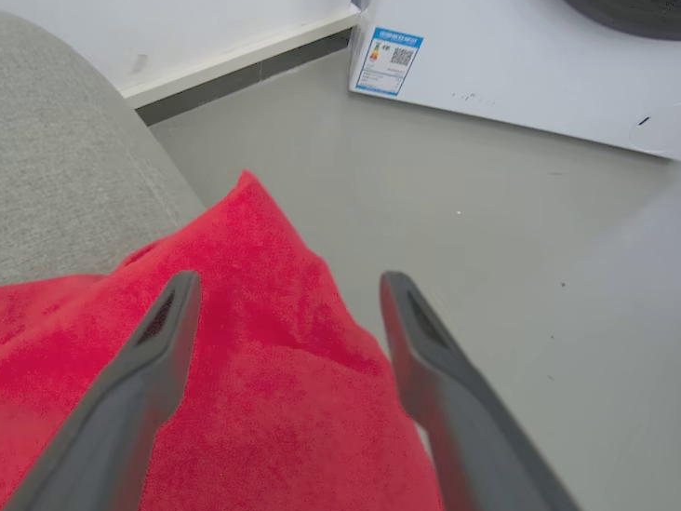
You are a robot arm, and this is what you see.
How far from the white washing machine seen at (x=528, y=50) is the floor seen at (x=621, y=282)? 0.347 m.
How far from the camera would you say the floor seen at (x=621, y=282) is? 0.679 m.
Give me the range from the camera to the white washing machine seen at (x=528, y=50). 0.654 m.
